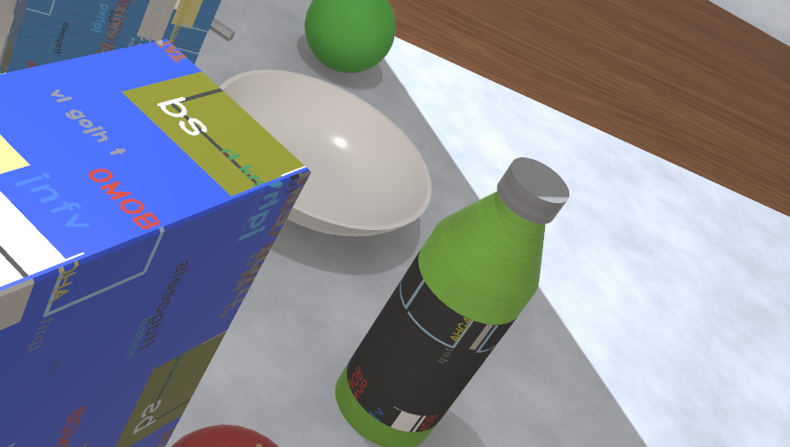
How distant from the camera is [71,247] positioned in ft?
0.785

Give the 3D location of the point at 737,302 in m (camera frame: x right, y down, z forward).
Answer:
(0.260, 0.060, 0.838)

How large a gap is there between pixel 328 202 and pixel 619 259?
0.784ft

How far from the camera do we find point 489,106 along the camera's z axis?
89.2 centimetres

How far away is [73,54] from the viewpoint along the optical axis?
0.536m

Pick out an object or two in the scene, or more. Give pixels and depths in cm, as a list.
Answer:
- ball [350,33]: 77.8 cm

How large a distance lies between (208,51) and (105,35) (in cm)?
23.3

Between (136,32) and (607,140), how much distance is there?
0.512 meters

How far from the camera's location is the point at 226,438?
44.6 centimetres

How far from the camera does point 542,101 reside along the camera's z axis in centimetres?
243.8

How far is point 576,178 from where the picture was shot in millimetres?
868

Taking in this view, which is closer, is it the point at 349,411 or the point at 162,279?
the point at 162,279

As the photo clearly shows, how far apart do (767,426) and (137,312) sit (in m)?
0.563

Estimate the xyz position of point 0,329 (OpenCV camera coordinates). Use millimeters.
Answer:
(-82, 22, 231)

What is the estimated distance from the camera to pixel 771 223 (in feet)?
3.181

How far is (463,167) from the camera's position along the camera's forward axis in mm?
803

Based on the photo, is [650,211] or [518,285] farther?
[650,211]

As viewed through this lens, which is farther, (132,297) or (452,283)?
(452,283)
